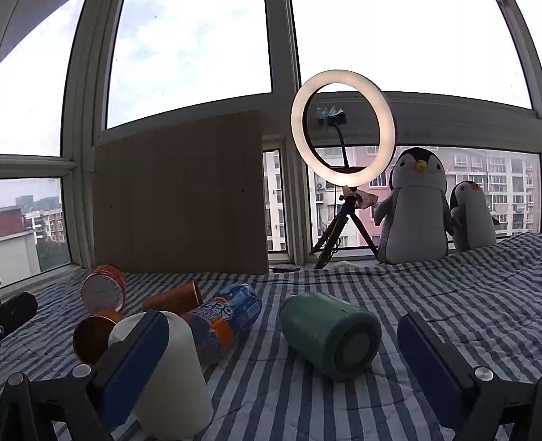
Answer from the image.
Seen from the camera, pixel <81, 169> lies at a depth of 777 millimeters.
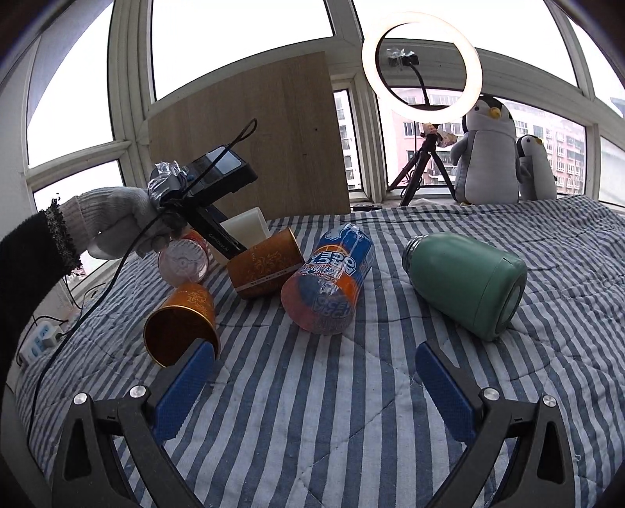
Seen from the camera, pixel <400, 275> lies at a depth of 274 millimeters.
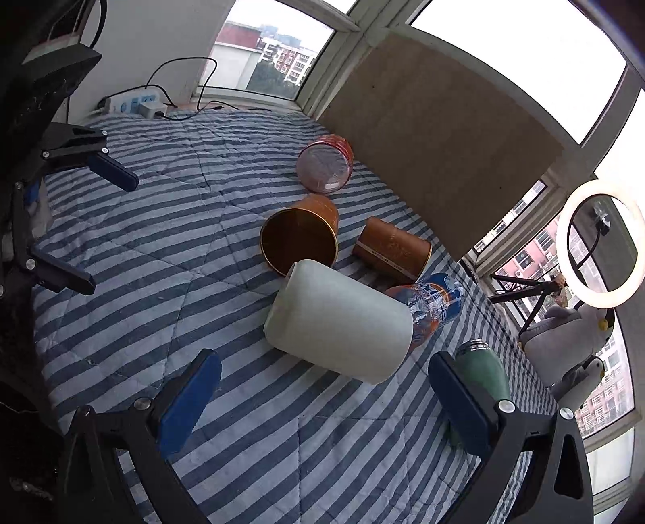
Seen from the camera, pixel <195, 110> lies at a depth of 380 millimeters.
